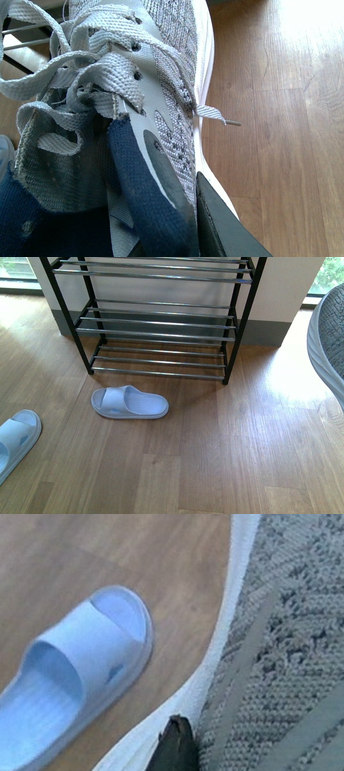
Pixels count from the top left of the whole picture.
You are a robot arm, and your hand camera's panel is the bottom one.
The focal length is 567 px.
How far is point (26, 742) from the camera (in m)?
0.563
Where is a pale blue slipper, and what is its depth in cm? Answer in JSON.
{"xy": [64, 681], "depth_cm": 58.5}
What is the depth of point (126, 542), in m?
0.699
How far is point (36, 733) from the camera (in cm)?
56.7
